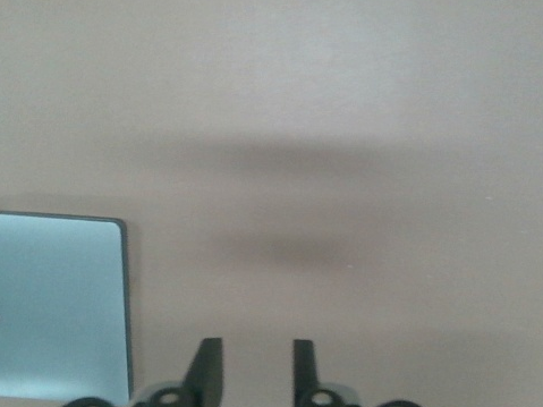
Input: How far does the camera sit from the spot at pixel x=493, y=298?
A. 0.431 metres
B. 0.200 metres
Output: A
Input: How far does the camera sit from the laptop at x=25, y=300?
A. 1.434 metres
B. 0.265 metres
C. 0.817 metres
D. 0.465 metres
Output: D
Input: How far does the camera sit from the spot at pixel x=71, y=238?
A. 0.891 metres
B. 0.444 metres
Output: B
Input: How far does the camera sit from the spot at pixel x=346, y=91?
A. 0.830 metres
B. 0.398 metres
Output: B
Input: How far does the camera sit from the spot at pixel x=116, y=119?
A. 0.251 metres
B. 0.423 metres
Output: B
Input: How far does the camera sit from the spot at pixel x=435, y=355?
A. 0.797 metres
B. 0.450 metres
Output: B
